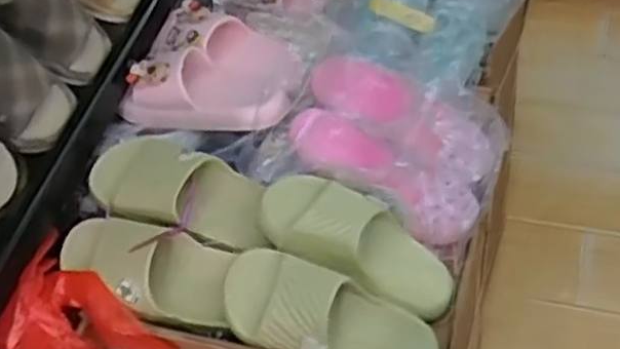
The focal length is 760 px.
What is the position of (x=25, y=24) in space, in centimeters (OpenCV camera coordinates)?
(-31.5, -16.9, 88.0)

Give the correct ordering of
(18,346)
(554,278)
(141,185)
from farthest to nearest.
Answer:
(554,278) > (141,185) > (18,346)

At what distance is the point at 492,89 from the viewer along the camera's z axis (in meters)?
1.024

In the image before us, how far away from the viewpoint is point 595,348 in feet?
5.253

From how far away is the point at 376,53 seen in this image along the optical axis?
0.937 m

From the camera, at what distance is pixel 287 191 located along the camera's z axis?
83.1 cm

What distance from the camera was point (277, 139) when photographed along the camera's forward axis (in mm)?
950

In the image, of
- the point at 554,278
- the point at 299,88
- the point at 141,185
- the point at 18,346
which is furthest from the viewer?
the point at 554,278

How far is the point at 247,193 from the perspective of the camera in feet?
2.890

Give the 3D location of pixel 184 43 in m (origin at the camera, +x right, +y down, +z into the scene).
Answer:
(-0.158, -0.167, 0.981)

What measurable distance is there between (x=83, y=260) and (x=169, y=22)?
345 millimetres

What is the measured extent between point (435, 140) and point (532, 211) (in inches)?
38.10

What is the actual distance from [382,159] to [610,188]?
110.2cm

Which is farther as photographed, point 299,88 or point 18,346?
point 299,88

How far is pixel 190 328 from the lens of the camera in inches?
32.34

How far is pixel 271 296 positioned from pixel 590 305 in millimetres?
1097

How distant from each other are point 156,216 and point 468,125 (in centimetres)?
38.2

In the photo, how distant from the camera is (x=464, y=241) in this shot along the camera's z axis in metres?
0.867

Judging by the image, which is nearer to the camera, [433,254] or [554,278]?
[433,254]

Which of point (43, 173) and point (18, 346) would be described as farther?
point (43, 173)

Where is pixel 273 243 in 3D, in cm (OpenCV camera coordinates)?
(-3.9, 7.6, 84.6)

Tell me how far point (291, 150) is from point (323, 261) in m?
0.145

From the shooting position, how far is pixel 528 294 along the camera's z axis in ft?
5.516
